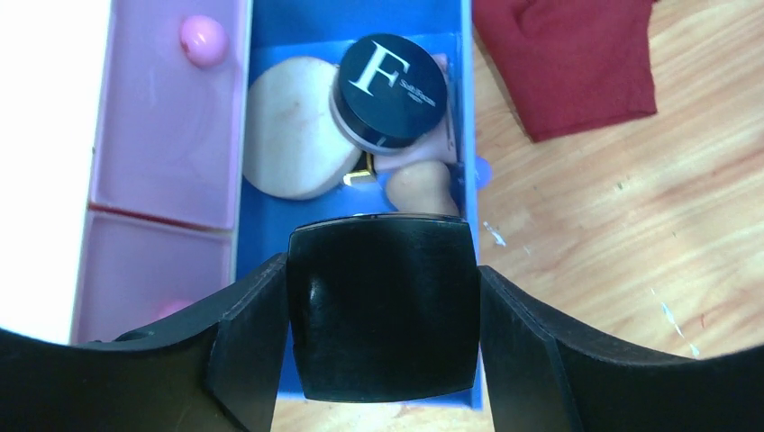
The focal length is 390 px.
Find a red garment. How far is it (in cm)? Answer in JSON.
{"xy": [568, 49], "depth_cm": 31.1}
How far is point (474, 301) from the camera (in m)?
0.13
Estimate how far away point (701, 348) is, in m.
0.29
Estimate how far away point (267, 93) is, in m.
0.24
